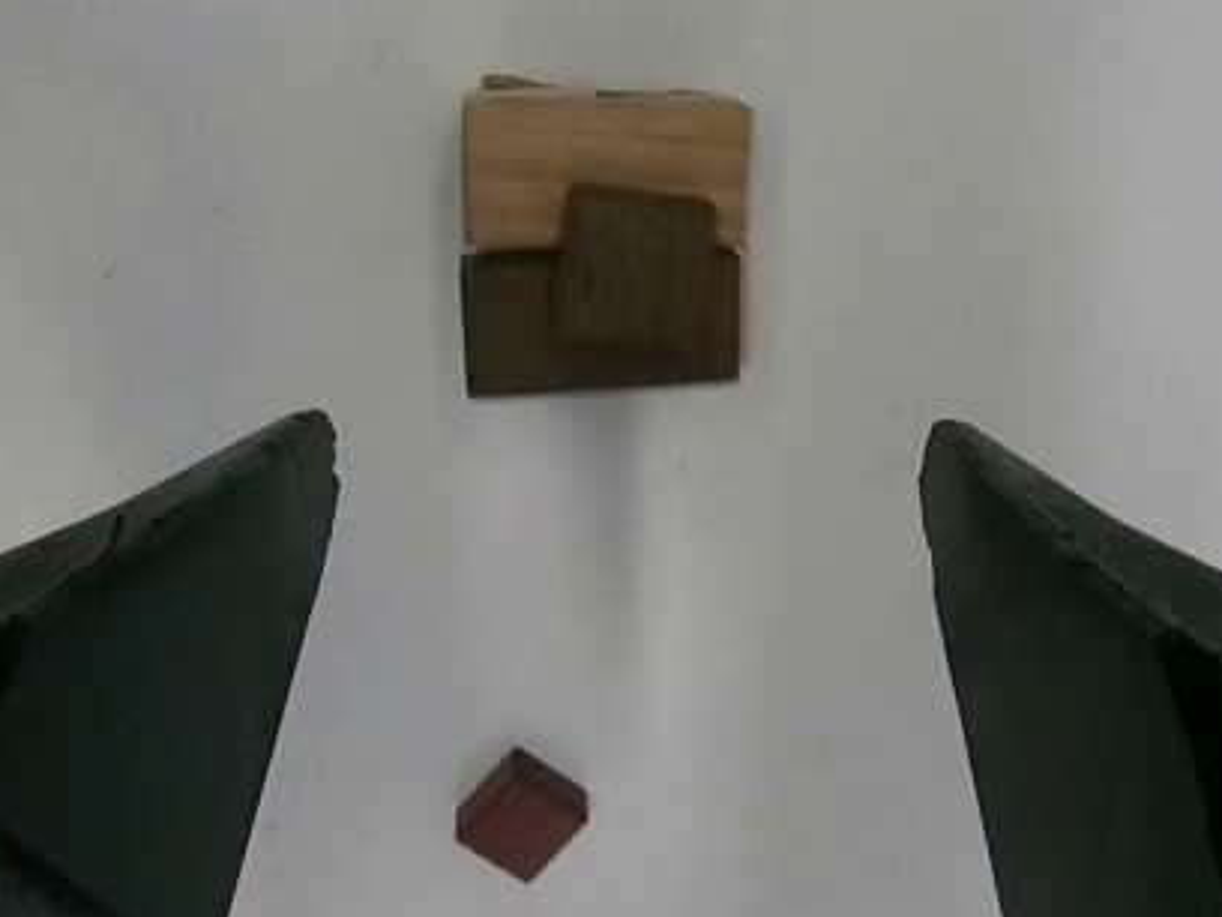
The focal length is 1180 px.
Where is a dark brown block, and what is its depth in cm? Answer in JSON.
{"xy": [528, 810], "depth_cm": 35.4}
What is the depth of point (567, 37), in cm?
30.9
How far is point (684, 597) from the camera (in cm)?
35.7
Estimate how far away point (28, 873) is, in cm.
8.0
